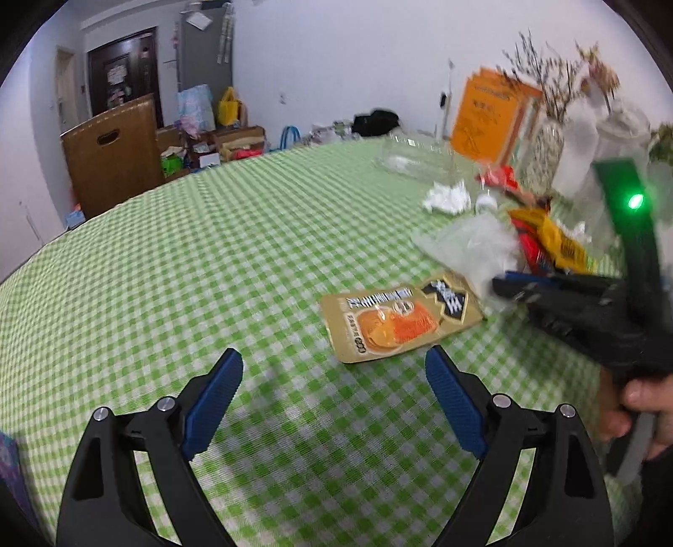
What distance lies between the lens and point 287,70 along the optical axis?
3.880 ft

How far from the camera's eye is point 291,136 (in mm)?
1413

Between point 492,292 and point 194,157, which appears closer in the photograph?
point 492,292

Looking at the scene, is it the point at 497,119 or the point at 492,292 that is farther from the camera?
the point at 497,119

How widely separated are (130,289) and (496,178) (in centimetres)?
55.5

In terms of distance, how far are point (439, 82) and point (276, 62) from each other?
4.100 ft

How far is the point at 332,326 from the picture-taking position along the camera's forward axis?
17.4cm

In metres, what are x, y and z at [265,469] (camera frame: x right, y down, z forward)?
(-0.037, 0.101, 0.107)

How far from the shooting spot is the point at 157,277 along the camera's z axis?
0.196 meters

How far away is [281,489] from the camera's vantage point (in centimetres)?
10.0

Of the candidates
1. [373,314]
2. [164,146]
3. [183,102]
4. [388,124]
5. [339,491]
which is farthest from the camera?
[164,146]

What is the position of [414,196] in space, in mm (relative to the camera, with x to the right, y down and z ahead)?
(107, -110, 324)

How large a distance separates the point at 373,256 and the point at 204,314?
0.150 metres

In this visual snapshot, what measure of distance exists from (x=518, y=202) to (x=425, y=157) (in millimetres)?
205

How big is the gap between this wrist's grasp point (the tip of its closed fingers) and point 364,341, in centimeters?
4.1

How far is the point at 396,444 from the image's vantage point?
0.398 ft

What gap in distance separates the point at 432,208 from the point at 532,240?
129mm

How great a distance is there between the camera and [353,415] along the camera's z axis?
134 millimetres

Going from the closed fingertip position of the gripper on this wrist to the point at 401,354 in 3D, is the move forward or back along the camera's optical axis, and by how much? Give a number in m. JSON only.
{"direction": "forward", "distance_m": 0.033}

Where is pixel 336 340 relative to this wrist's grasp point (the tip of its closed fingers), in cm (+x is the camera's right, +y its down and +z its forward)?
(0.1, 0.6, 3.6)

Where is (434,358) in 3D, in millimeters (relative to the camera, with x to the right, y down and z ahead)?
(45, 35, 106)

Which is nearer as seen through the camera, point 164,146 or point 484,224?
point 484,224

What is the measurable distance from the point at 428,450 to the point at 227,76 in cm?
294.5

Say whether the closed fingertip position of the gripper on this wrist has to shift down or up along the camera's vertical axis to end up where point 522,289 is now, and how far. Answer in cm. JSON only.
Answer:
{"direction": "up", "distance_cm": 2.7}

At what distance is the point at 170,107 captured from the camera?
2745 mm

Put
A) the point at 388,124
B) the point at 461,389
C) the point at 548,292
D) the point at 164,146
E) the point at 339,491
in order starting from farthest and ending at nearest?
the point at 164,146
the point at 388,124
the point at 548,292
the point at 339,491
the point at 461,389

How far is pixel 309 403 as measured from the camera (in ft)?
0.450
